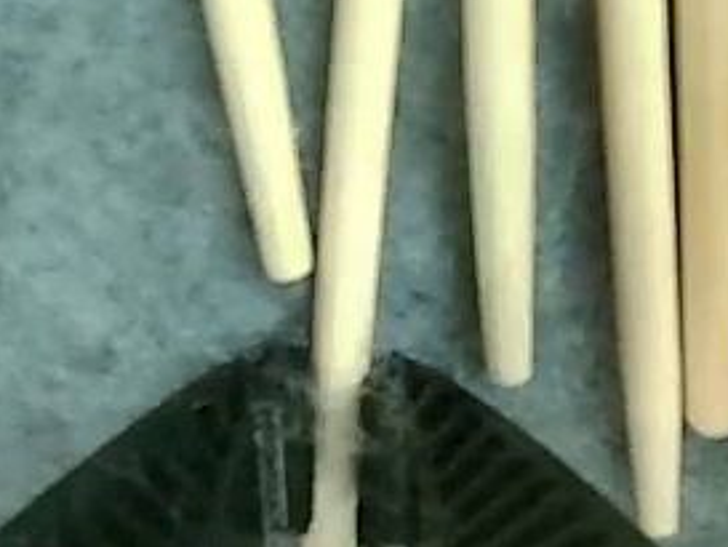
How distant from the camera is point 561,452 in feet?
0.388

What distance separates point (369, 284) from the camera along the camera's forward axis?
0.106m

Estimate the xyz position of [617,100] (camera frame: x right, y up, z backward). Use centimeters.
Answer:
(2.1, 1.4, -9.6)

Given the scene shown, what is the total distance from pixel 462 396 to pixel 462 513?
1.3 cm

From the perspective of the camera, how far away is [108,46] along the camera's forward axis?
9.8cm

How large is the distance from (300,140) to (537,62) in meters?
0.021

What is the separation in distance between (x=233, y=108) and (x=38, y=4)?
1.8 cm

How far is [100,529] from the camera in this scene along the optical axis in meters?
0.097

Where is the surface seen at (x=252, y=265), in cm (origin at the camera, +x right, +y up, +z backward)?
(-1.0, 0.1, -10.7)

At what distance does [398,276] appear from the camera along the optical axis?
0.353ft

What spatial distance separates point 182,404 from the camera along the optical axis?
10.9 centimetres

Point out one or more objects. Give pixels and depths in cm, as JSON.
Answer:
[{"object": "single chopstick", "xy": [369, 20], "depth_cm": 9.2}]

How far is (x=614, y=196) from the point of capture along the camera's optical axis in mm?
102

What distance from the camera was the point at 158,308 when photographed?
0.360 ft
